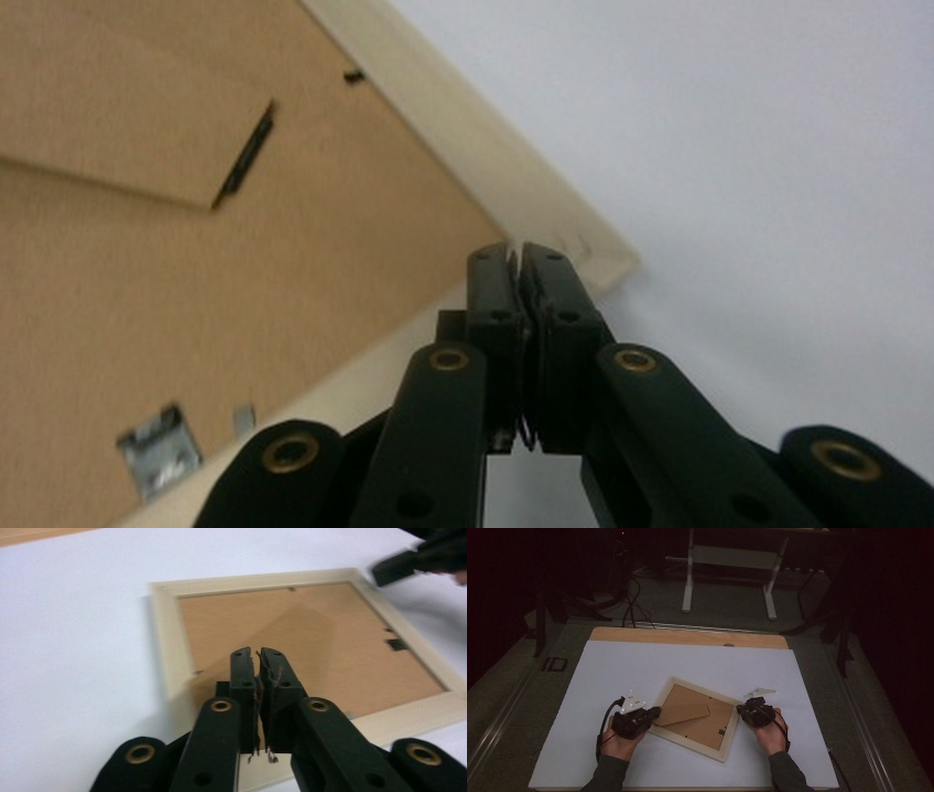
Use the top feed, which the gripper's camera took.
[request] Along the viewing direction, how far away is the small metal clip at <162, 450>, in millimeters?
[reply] 95 millimeters
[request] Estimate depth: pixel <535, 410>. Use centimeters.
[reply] 7.8 centimeters
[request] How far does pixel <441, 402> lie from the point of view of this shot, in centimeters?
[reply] 6.1 centimeters
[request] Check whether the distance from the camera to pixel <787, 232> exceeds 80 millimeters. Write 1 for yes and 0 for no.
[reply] 1
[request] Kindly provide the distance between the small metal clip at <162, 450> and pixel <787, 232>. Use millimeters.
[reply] 175 millimeters
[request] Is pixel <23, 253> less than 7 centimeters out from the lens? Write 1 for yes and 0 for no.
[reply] 0
